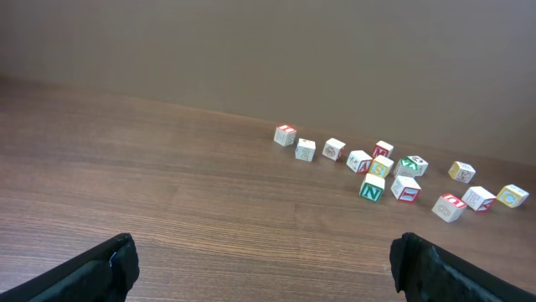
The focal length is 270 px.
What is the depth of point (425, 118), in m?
0.642
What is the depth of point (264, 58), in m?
0.571
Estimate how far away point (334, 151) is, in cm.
52.0
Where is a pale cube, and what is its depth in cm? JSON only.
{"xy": [360, 159], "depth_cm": 49.3}
